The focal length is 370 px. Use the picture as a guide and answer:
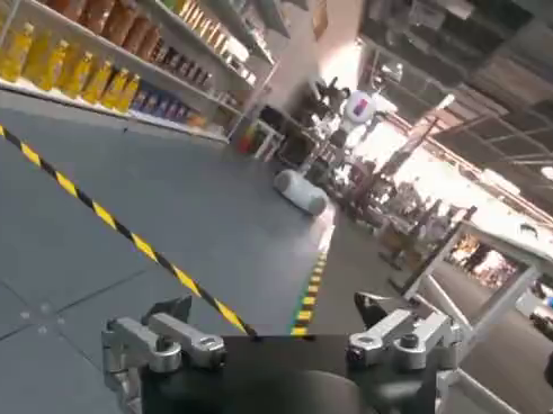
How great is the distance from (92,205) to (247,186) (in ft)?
7.363

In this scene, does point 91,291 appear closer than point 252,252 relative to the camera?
Yes

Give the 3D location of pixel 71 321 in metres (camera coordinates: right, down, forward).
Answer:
(-0.447, 0.248, 0.782)

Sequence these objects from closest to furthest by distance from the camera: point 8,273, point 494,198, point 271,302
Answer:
point 8,273, point 271,302, point 494,198

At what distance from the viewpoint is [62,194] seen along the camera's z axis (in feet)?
4.050

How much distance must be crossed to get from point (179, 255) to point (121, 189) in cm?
44.3

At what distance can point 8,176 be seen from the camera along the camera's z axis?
1124 mm

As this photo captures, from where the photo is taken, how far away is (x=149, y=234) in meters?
1.375

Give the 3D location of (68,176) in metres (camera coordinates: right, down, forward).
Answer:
(-0.789, -0.117, 1.371)

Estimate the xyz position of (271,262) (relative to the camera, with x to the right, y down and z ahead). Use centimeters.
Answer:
(-2.6, 29.4, 197.0)

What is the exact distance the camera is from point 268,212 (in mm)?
3046

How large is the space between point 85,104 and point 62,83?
19.6 cm

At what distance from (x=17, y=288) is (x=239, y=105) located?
12.208ft

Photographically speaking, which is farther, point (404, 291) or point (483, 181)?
point (483, 181)

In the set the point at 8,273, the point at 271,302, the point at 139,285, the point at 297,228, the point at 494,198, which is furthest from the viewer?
the point at 494,198

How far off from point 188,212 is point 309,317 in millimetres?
777

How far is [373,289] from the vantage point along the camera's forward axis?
290.4 cm

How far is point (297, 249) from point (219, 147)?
2.082 meters

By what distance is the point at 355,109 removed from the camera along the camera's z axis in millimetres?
3692

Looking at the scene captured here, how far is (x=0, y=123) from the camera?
1420mm

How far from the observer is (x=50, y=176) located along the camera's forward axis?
1.289m

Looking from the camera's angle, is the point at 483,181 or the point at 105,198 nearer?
the point at 105,198

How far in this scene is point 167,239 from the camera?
4.734 feet
